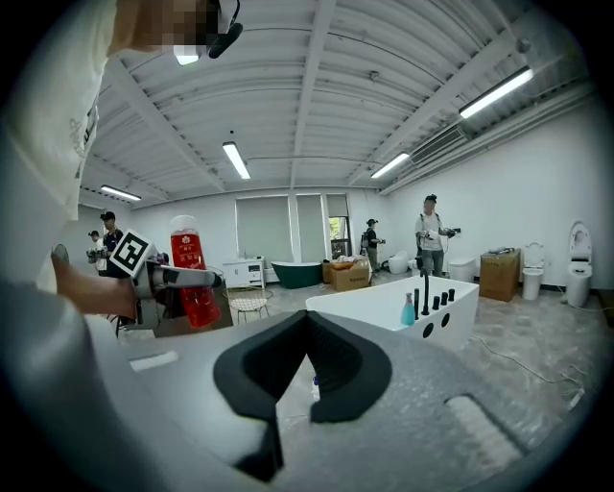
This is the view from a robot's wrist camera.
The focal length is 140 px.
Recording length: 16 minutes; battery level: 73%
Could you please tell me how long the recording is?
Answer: The recording is 16 minutes long.
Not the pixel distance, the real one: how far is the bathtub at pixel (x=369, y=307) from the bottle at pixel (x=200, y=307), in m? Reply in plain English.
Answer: Just about 1.07 metres.
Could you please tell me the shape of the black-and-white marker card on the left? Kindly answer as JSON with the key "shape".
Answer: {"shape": "square"}
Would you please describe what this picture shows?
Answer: A wide-angle view from a gripper shows a white-walled room with bathtubs, toilets, cardboard boxes and several people, with a red bottle held up on the left.
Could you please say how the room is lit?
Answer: Brightly, by ceiling strip lights.
